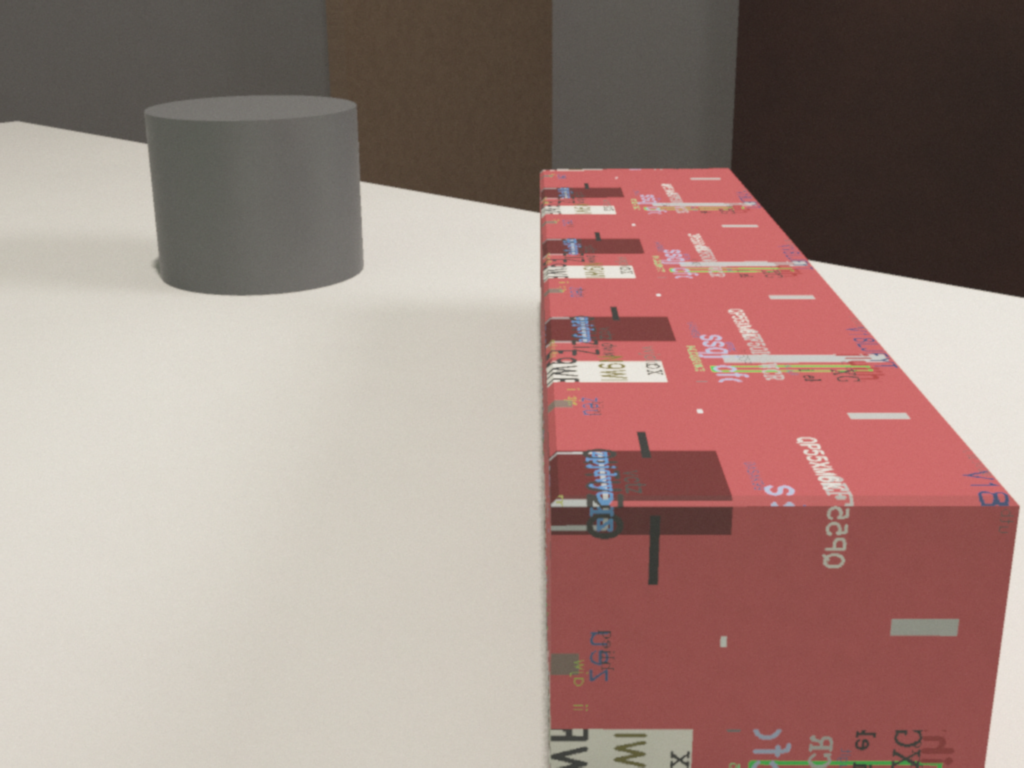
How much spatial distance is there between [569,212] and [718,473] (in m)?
0.136

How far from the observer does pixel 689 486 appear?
129 millimetres

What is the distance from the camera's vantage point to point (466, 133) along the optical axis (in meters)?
2.427

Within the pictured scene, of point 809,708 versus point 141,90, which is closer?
point 809,708

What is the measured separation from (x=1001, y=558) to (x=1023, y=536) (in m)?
0.078

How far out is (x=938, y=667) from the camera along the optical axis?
5.20 inches

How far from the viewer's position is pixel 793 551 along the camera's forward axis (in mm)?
128

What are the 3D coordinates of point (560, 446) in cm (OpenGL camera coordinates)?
(0.5, -0.7, -14.0)

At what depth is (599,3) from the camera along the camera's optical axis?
296.5cm

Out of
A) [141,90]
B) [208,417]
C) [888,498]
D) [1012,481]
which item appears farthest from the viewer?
[141,90]

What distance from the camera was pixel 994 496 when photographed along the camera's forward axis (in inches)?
4.98

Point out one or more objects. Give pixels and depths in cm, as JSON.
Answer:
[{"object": "cylinder", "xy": [256, 193], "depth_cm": 33.0}]

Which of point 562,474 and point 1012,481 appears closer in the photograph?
point 562,474

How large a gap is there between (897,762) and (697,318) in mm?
72

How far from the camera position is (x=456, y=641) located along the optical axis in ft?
0.559

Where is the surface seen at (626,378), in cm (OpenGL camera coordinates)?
(1.4, 0.1, -16.1)

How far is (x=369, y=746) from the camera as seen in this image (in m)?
0.148

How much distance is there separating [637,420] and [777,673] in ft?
0.106
